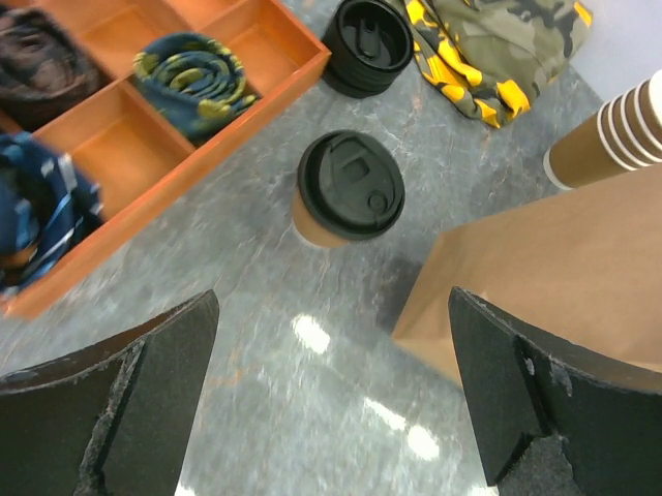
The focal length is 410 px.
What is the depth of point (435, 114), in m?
0.484
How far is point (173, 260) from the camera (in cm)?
35.0
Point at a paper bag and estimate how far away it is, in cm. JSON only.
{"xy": [569, 262], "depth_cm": 23.4}
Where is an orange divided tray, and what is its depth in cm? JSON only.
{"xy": [116, 136], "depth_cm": 35.5}
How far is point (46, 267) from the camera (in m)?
0.271
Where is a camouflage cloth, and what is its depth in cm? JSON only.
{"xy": [191, 78], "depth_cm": 34.4}
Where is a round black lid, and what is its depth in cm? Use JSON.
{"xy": [350, 178], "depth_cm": 30.6}
